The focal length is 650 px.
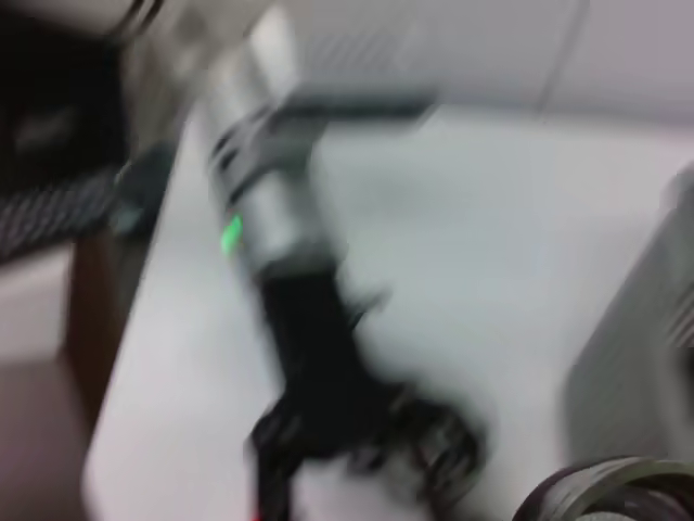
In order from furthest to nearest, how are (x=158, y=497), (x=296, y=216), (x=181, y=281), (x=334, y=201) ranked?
(x=334, y=201) > (x=181, y=281) > (x=158, y=497) > (x=296, y=216)

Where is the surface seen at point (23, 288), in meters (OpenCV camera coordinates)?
(-0.380, 0.028, 0.764)

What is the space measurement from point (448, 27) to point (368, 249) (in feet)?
0.76

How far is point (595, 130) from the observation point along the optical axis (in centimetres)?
72.6

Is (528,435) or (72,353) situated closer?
(528,435)

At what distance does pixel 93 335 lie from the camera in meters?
0.82

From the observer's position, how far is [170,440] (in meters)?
0.46

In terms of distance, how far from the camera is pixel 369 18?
632mm

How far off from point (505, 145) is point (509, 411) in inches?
12.89

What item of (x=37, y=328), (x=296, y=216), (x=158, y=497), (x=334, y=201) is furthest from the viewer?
(x=37, y=328)

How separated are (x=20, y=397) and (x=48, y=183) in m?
0.23

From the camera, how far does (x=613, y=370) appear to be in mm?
374

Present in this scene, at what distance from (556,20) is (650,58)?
10.7 centimetres

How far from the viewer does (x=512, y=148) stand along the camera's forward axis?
2.362 feet

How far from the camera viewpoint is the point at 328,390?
326 millimetres

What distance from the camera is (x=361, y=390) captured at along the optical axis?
32.8 centimetres

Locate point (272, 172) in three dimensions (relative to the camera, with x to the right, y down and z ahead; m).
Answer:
(-0.044, -0.050, 0.360)

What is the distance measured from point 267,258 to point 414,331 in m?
0.23

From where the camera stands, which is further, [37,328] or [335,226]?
[37,328]

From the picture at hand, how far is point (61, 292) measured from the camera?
0.77 metres

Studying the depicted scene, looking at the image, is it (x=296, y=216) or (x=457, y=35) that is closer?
(x=296, y=216)

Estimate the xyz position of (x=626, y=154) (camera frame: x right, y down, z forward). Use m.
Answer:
(0.303, -0.122, 0.736)

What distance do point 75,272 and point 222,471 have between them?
43.7 centimetres
